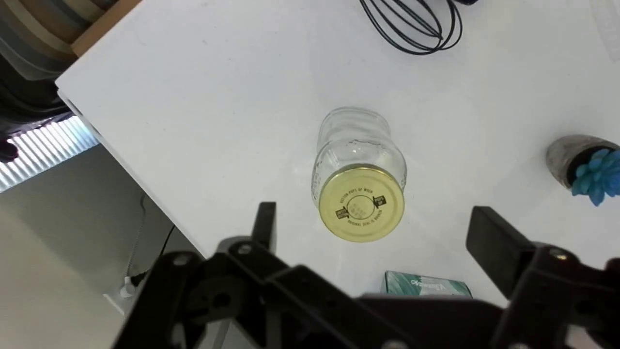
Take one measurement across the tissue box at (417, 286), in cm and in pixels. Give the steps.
True size ≈ 12.1 cm
Opposite edges: (383, 281), (470, 294)
Apparent size = sqrt((470 - 383)^2 + (294 - 281)^2) = 88 px
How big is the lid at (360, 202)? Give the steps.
True size ≈ 6.4 cm
Opposite edges: (322, 190), (401, 216)
Apparent size = sqrt((401 - 322)^2 + (216 - 190)^2) = 83 px
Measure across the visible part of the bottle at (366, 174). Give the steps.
True size ≈ 7.9 cm
Opposite edges: (313, 171), (405, 177)
Apparent size = sqrt((405 - 313)^2 + (177 - 171)^2) = 92 px
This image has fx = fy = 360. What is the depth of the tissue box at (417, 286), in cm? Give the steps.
Distance from the camera = focal length * true size / apparent size = 360 * 12.1 / 88 = 49.5 cm
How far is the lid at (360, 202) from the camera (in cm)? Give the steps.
Distance from the camera = focal length * true size / apparent size = 360 * 6.4 / 83 = 27.8 cm
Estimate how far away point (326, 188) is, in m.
0.259
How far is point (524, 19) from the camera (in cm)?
37.3
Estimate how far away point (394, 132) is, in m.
0.432
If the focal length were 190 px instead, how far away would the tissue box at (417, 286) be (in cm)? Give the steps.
Distance from the camera = focal length * true size / apparent size = 190 * 12.1 / 88 = 26.1 cm
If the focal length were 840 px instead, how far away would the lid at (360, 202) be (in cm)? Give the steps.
Distance from the camera = focal length * true size / apparent size = 840 * 6.4 / 83 = 64.8 cm
